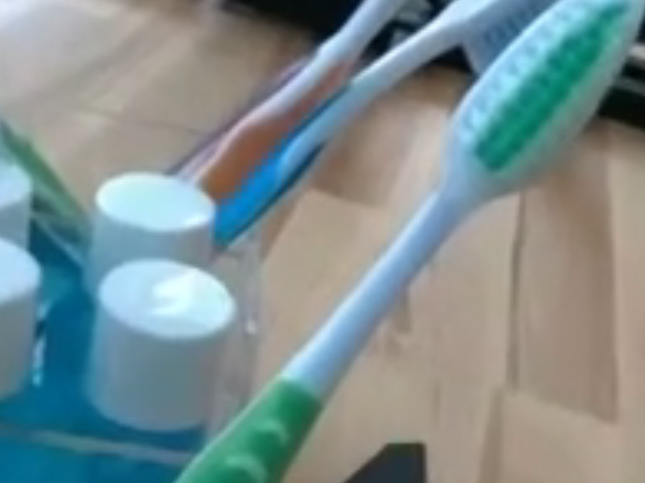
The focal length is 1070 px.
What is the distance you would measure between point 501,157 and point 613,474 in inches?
8.86

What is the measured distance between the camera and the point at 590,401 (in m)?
0.356

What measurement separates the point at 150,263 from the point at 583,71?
0.092 meters

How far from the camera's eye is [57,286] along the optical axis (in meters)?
0.196

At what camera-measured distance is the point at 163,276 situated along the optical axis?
188 millimetres

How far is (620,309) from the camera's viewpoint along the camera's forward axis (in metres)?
0.418

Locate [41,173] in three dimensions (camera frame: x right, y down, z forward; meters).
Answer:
(-0.055, -0.013, 0.222)

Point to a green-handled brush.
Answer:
[372,312]

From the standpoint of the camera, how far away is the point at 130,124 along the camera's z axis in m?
0.463

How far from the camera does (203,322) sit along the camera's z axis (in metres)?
0.180

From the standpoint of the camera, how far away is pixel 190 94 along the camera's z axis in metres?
0.505

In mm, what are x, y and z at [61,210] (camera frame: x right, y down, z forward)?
(-50, -6, 216)

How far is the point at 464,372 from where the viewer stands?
0.357 meters
